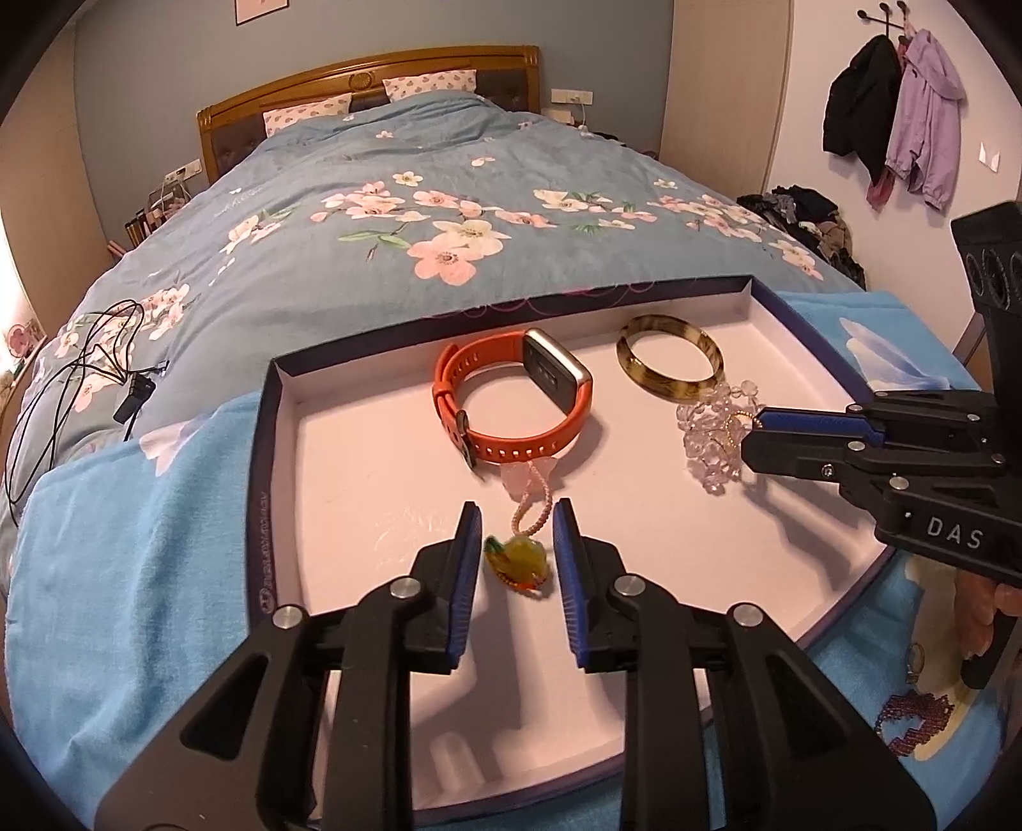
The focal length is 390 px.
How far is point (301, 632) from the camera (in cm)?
6.1
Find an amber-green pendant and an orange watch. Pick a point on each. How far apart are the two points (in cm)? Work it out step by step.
Amber-green pendant: pixel (516, 560), depth ≈ 12.0 cm
Orange watch: pixel (555, 371), depth ≈ 17.2 cm
Gap across the image ≈ 6.8 cm
Depth gap = 17.2 − 12.0 = 5.2 cm
Distance = √(gap across the image² + depth gap²) = √(6.8² + 5.2²) = 8.6 cm
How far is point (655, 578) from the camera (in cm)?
12.9
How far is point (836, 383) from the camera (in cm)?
18.0
